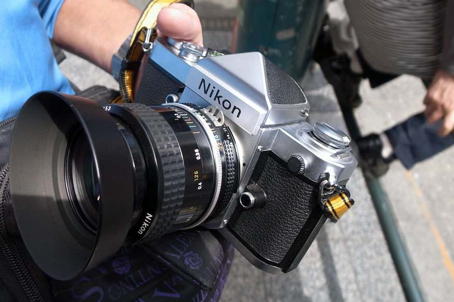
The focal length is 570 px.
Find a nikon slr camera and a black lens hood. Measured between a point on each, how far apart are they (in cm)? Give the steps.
Nikon slr camera: pixel (178, 163), depth ≈ 26.4 cm
Black lens hood: pixel (50, 183), depth ≈ 26.7 cm
Gap across the image ≈ 6.1 cm
Depth gap = 26.7 - 26.4 = 0.3 cm
Distance = √(gap across the image² + depth gap²) = √(6.1² + 0.3²) = 6.1 cm
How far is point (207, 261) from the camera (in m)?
0.285
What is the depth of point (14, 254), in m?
0.262
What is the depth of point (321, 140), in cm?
27.7
